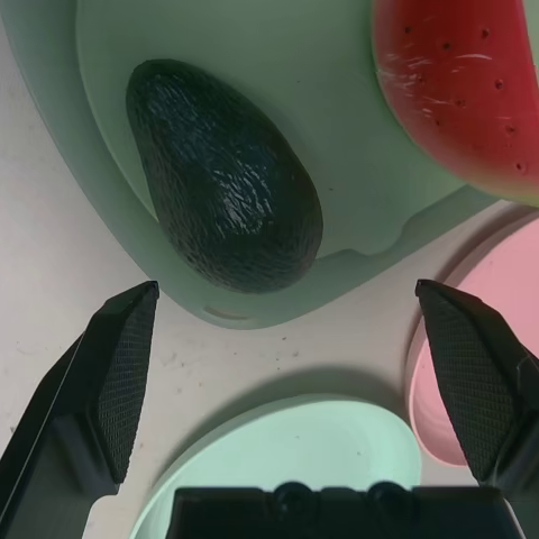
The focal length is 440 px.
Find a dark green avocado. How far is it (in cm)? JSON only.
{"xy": [234, 197], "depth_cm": 15.6}
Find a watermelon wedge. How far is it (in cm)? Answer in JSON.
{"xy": [454, 58], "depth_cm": 17.1}
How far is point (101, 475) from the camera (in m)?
0.088
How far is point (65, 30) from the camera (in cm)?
16.6
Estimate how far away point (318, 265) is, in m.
0.234
